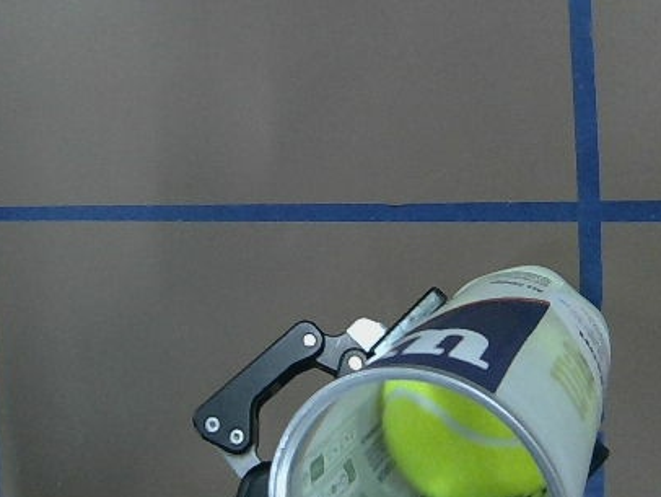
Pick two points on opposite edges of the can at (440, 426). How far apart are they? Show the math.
Real size ≈ 8.7 cm
Opposite edges: (288, 426), (598, 426)
Size in pixels = 598 - 288 = 310 px
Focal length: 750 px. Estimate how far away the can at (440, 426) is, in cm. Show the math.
Depth = focal length * real size / size in pixels = 750 * 8.7 / 310 = 21.0 cm
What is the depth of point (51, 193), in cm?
50.5
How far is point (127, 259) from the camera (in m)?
0.479
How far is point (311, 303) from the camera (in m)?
0.424
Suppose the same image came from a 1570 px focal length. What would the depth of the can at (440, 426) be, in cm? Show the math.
Depth = focal length * real size / size in pixels = 1570 * 8.7 / 310 = 44.1 cm
